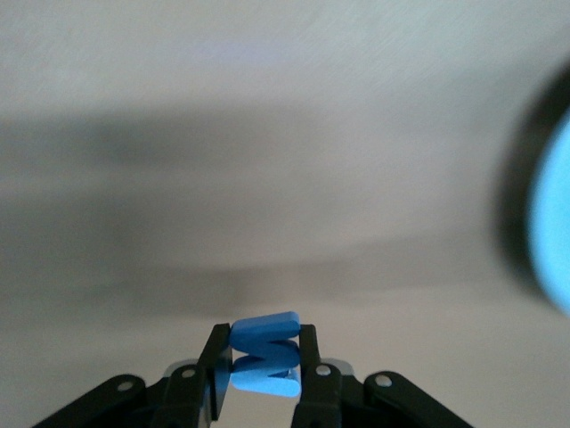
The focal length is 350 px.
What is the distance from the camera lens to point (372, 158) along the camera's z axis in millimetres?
194

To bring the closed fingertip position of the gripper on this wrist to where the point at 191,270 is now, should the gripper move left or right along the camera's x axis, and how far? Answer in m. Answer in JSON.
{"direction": "left", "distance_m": 0.049}

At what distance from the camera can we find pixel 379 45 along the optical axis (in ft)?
0.568

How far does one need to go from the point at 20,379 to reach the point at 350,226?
0.255 meters

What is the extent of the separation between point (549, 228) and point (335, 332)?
0.475 ft

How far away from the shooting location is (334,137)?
18.9 centimetres

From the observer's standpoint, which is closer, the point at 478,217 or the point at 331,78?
the point at 331,78

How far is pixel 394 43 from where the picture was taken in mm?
173

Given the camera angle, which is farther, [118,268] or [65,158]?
[118,268]

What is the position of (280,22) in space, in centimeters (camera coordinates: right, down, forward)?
(-0.3, -9.5, 16.8)

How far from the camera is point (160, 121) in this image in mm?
183

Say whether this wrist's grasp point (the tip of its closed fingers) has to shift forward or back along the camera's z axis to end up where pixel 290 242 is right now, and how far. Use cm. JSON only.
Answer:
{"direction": "forward", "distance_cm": 4.7}

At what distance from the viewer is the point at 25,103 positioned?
7.00 inches

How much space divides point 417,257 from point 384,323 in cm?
5.3

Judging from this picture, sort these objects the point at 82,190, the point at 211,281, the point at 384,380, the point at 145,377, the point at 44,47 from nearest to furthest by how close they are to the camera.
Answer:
the point at 384,380 → the point at 44,47 → the point at 82,190 → the point at 211,281 → the point at 145,377

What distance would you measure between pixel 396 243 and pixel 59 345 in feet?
0.774

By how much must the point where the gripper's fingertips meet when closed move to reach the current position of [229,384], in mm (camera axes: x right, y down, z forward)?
(-31, 64, 87)

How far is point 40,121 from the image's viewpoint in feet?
0.594

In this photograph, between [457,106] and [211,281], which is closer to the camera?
[457,106]

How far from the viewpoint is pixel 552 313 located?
0.771 ft

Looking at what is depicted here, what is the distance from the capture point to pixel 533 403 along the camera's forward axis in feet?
0.875

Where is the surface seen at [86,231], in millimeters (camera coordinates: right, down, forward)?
(-119, 10, 204)

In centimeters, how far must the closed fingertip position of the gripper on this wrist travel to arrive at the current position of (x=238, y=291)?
6.3

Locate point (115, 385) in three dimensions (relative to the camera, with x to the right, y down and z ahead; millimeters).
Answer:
(-53, 53, 106)

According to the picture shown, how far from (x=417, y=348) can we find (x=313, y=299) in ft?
0.286

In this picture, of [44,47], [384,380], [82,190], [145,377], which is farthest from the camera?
[145,377]

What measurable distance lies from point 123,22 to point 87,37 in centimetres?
2.0
